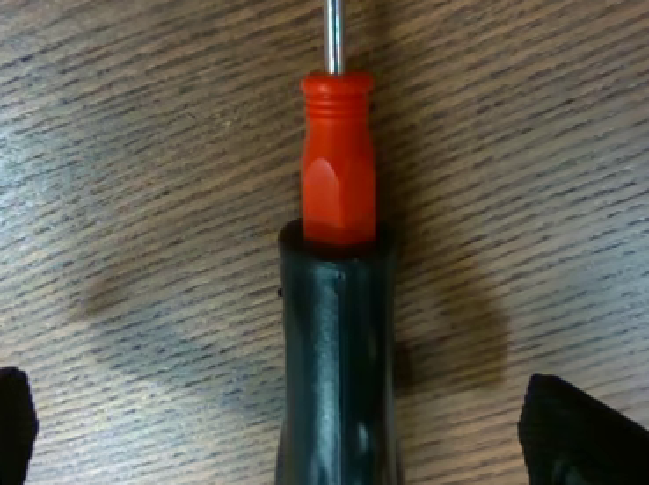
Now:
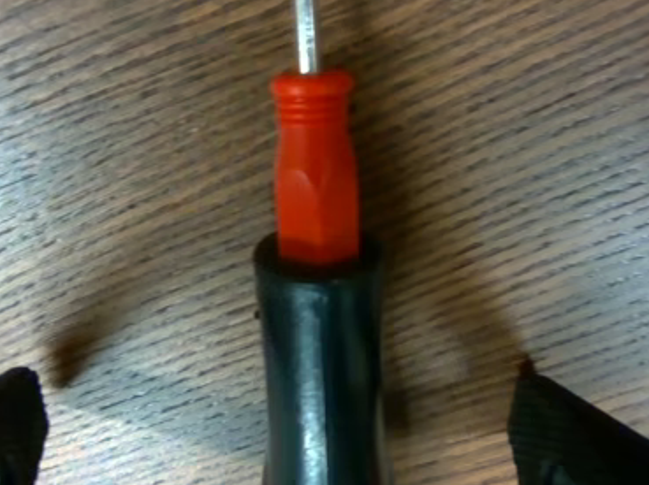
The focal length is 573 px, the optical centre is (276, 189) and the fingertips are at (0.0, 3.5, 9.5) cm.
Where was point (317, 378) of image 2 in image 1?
[334, 350]
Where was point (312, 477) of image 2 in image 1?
[325, 443]
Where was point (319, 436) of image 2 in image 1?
[333, 403]
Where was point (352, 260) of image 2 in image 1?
[369, 244]
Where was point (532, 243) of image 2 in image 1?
[532, 236]
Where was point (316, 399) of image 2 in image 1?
[332, 369]
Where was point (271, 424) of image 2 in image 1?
[289, 394]
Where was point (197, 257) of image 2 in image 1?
[225, 241]
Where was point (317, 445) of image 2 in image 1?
[331, 412]
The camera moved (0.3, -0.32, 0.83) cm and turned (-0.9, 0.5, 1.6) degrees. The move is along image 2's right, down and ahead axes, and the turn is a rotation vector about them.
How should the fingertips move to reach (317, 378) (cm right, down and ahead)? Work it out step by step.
Same point in image 1: (334, 350)
Lens distortion: small
With the camera's turn undone = (334, 350) rotated by (0.9, -0.5, -1.6) degrees = (333, 339)
Disparity in y = 339 - 378 = -39 px
Pixels from centre = 339 - 189 = 150 px
Depth = (focal length × move down - pixels from centre × move ahead) / disparity = (573 × (-0.32) - 150 × 0.83) / (-39) = (-183.36 - 124.5) / (-39) = -307.86 / (-39) = 7.9 cm
Right of the camera = (x - centre x) × depth / focal length = (317 - 276) × 7.9 / 573 = 0.6 cm
Down from the camera = (y - centre y) × depth / focal length = (378 - 189) × 7.9 / 573 = 2.6 cm
Offset = (right, down, depth) - fingertips = (0.6, 2.6, 7.9) - (0.0, 3.5, 9.5) = (0.6, -0.9, -1.6) cm
Would the fingertips close on that exact spot? maybe
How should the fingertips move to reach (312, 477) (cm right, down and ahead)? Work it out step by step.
Same point in image 1: (325, 443)
Lens distortion: small
With the camera's turn undone = (325, 443) rotated by (0.9, -0.5, -1.6) degrees = (327, 431)
Disparity in y = 431 - 477 = -46 px
Pixels from centre = 431 - 189 = 242 px
Depth = (focal length × move down - pixels from centre × move ahead) / disparity = (573 × (-0.32) - 242 × 0.83) / (-46) = (-183.36 - 200.86) / (-46) = -384.22 / (-46) = 8.4 cm
Right of the camera = (x - centre x) × depth / focal length = (312 - 276) × 8.4 / 573 = 0.5 cm
Down from the camera = (y - centre y) × depth / focal length = (477 - 189) × 8.4 / 573 = 4.2 cm
Offset = (right, down, depth) - fingertips = (0.5, 4.2, 8.4) - (0.0, 3.5, 9.5) = (0.5, 0.7, -1.1) cm
Would the fingertips close on that exact spot? yes
